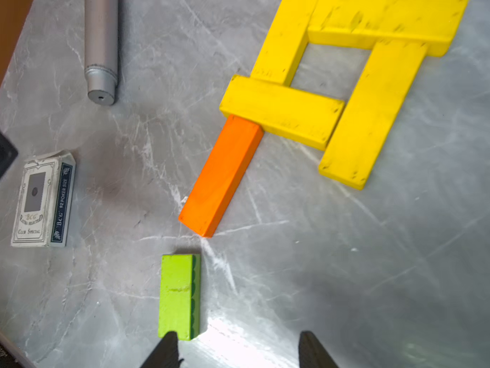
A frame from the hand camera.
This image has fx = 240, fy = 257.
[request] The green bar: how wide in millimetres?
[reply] Approximately 32 millimeters.
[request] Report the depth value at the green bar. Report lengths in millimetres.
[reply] Approximately 183 millimeters.
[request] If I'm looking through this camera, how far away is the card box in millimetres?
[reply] Approximately 257 millimeters.
